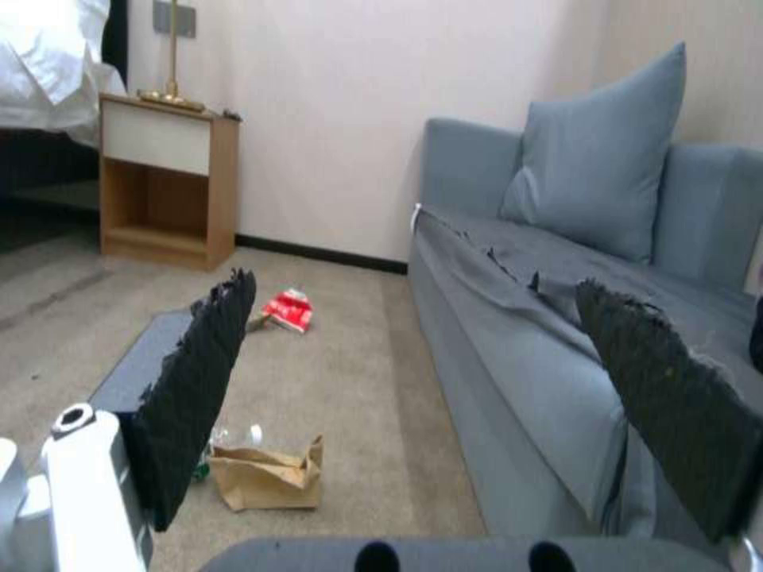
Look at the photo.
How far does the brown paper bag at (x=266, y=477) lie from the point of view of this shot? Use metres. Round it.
0.60 metres.
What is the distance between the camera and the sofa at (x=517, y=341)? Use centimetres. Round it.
Close to 54 centimetres.
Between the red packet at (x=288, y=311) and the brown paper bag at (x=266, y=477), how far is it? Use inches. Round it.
Just about 25 inches.
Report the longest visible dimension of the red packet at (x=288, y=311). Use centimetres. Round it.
It's 15 centimetres long.
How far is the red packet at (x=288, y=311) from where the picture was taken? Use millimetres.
Maybe 1205 millimetres.
